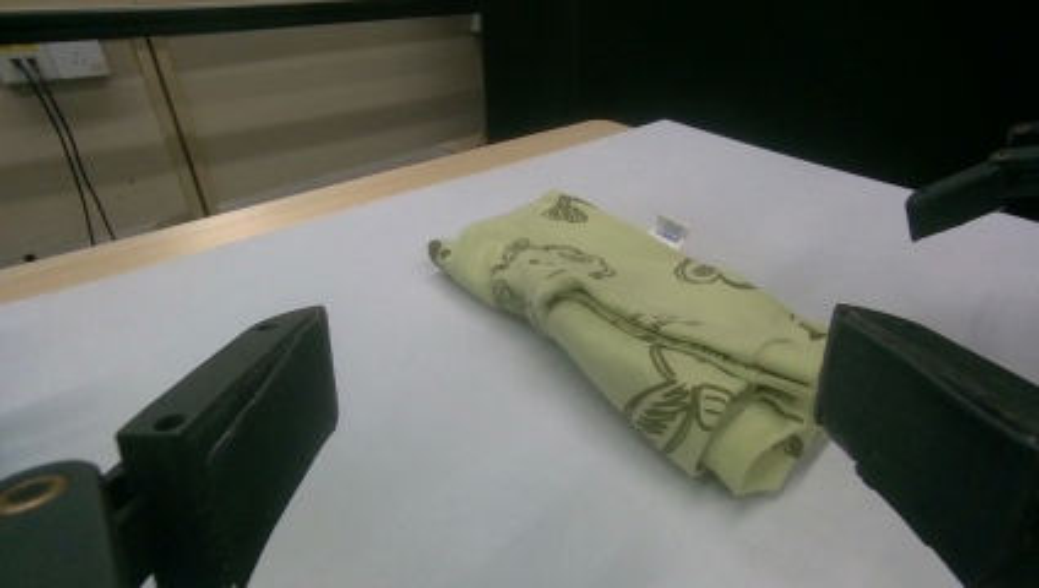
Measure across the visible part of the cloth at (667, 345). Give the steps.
Physical span ≈ 22.0 cm
Endpoints: (473, 224), (814, 437)
Span in pixels = sqrt((814 - 473)^2 + (437 - 224)^2) = 402 px
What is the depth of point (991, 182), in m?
0.235
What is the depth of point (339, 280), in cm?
33.4
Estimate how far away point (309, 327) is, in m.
0.088
